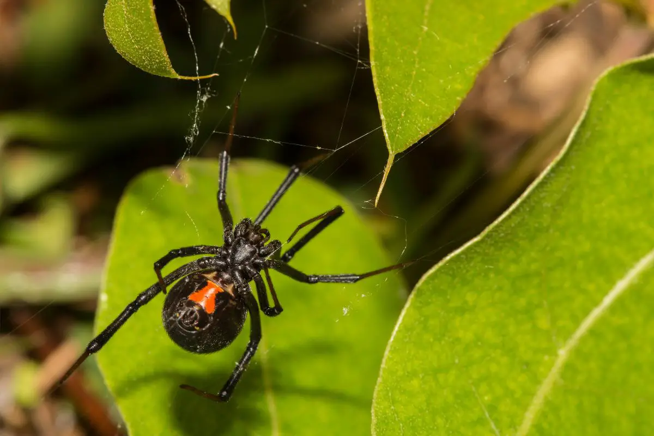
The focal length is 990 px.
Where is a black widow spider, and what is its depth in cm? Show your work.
Pixel: (225, 283)
Edges: (55, 385), (340, 207)
Apparent size = sqrt((340 - 55)**2 + (385 - 207)**2) = 336 px
True size ~ 3.6 cm
Distance from the camera = focal length * true size / apparent size = 990 * 3.6 / 336 = 10.6 cm
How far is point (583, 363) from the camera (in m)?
0.09
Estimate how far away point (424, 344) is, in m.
0.09
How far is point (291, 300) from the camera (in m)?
0.11
